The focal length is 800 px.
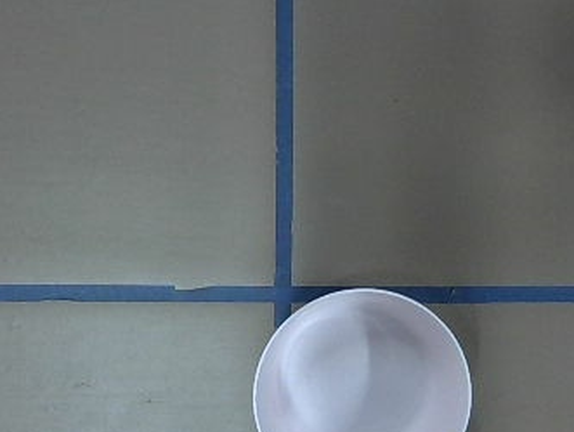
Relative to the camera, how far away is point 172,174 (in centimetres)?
47.2

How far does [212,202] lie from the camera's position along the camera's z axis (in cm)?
47.2

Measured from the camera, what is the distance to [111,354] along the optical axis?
474mm

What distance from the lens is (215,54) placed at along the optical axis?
1.542 ft

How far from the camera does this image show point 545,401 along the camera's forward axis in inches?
18.72

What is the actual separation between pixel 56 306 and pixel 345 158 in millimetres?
191

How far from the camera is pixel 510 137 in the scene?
1.548 ft

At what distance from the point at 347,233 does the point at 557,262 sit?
0.414ft

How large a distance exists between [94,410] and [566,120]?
1.071 feet

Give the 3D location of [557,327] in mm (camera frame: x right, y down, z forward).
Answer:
(162, 66, 474)

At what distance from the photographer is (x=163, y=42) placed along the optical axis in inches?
18.50

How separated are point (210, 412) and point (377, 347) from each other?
0.106m

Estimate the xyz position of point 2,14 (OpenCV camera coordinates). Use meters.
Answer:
(-0.161, -0.114, 0.469)

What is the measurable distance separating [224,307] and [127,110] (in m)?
0.128

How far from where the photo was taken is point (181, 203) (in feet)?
1.550

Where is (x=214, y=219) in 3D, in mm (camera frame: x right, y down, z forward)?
(-43, 2, 473)

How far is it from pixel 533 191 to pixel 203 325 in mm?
210

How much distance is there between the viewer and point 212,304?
474mm
